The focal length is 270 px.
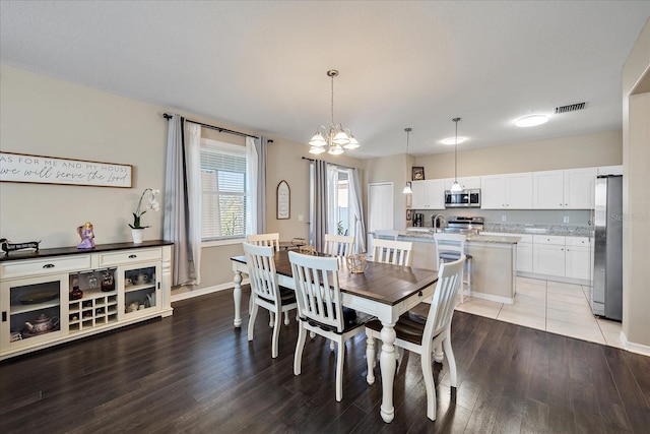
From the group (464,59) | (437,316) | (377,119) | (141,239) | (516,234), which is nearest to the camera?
(437,316)

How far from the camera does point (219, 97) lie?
335 cm

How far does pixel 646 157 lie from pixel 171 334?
4.83 m

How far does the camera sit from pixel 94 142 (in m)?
3.16

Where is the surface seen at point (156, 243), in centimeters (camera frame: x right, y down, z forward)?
(-204, 32, 329)

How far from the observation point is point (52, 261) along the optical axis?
2.54 m

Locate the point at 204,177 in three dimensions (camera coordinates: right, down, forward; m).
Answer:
(-1.84, -0.61, 4.16)

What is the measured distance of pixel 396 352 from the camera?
7.58 feet

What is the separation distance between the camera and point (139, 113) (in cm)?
347

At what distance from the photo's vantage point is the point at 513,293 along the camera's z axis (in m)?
3.76

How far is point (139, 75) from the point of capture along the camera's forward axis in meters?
2.84

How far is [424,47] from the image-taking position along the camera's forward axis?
2.32 m

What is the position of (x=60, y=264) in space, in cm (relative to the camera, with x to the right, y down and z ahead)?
(-252, 45, 258)

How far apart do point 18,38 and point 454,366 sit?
14.2 feet

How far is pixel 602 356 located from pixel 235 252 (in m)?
4.53

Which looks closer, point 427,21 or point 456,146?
point 427,21

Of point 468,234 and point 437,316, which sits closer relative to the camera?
point 437,316

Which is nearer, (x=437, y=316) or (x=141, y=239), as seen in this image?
(x=437, y=316)

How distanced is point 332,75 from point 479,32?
1315 mm

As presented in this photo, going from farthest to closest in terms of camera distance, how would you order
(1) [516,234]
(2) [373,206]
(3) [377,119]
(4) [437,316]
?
(2) [373,206] > (1) [516,234] > (3) [377,119] > (4) [437,316]

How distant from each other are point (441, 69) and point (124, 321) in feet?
14.0

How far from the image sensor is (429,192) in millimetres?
6551

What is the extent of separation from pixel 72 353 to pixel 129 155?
223 cm
